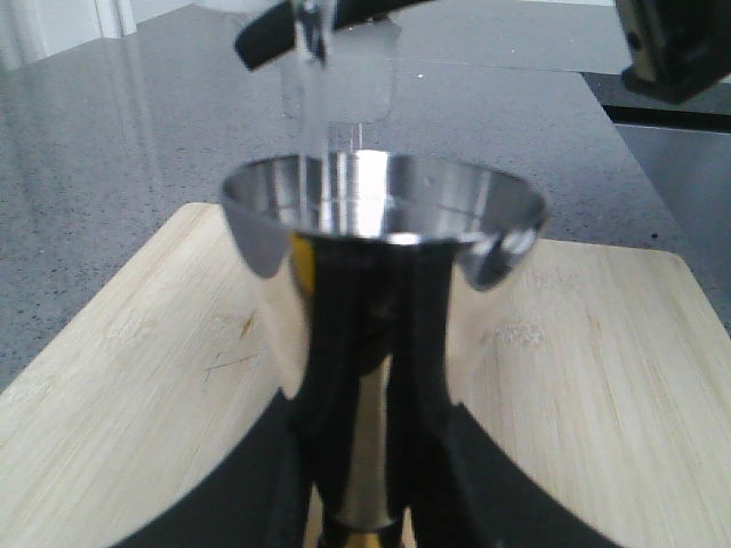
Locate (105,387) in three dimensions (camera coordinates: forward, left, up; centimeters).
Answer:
(20.6, 9.4, -5.0)

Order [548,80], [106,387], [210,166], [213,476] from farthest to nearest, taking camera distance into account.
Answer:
1. [548,80]
2. [210,166]
3. [106,387]
4. [213,476]

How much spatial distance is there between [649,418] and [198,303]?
185 millimetres

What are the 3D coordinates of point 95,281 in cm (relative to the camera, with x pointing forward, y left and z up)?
(29.1, 13.9, -1.6)

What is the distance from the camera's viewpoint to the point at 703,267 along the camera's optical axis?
0.324m

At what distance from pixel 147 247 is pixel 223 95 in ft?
1.041

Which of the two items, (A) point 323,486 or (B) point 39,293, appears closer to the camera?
(A) point 323,486

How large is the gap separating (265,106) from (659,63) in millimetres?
460

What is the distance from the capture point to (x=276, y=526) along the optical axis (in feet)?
0.206

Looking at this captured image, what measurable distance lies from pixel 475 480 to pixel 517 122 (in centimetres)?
49.7

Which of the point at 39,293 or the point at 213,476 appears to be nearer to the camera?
the point at 213,476

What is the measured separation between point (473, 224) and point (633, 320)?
0.188m

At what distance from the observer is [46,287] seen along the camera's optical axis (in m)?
0.286

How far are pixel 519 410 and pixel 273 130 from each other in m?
0.351

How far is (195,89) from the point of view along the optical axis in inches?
22.71

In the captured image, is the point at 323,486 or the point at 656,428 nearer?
the point at 323,486

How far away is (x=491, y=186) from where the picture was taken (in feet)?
0.300

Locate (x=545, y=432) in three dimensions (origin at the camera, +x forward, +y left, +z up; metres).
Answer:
(0.195, -0.062, -0.062)

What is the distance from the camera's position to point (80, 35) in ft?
2.333

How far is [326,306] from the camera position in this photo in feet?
0.205

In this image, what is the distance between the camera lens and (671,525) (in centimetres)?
16.8

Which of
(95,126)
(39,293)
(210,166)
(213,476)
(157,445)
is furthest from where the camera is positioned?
(95,126)

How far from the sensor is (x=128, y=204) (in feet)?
1.190
